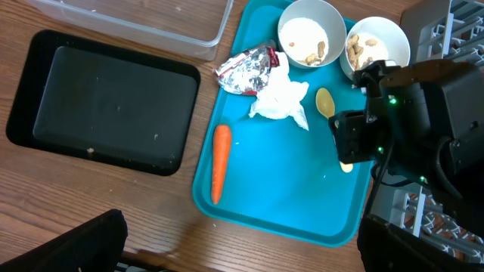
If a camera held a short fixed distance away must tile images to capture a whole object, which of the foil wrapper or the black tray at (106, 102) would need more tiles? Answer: the black tray
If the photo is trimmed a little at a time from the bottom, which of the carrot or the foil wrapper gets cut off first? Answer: the carrot
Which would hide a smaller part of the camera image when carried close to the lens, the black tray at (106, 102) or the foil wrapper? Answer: the foil wrapper
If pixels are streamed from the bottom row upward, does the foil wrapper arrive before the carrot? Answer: no
